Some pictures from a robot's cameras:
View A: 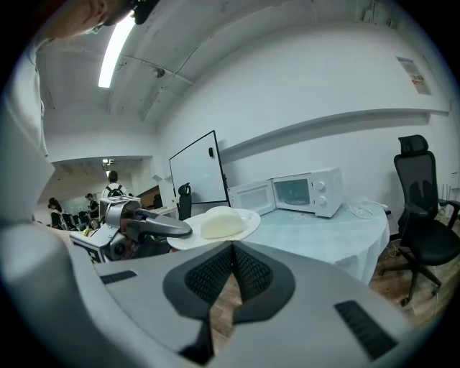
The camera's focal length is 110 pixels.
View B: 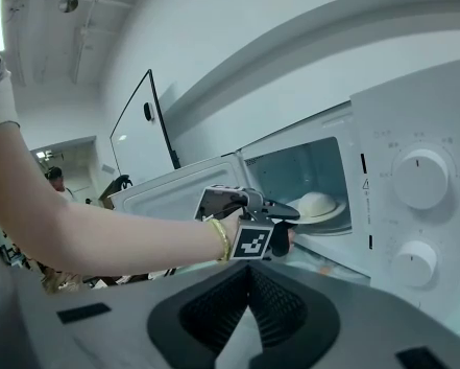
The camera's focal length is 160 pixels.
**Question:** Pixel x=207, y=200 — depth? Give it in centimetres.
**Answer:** 28.2 centimetres

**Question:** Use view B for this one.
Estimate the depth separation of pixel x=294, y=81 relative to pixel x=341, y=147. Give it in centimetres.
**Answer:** 50.0 centimetres

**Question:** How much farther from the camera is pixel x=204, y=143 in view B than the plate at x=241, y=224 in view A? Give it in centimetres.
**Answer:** 97.2 centimetres

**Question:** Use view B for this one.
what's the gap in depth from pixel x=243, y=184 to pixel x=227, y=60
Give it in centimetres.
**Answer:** 25.5 centimetres

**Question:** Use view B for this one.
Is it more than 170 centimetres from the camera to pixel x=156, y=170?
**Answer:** No

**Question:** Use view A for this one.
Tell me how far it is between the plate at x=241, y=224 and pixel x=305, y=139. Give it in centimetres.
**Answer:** 127.4 centimetres

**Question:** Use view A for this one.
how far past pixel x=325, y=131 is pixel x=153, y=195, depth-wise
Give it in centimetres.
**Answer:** 244.7 centimetres

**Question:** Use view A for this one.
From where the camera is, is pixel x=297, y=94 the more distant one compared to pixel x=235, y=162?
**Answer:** No

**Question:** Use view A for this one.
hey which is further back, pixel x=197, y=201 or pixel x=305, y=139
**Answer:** Pixel x=197, y=201

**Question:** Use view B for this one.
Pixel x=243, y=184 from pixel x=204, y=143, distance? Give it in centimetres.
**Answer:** 81.5 centimetres

